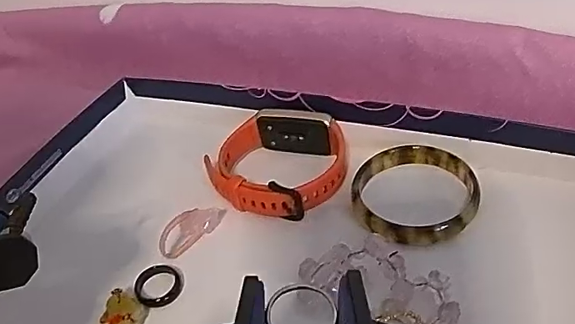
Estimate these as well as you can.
Would you say the orange watch is wider than 0.04 m? Answer: Yes
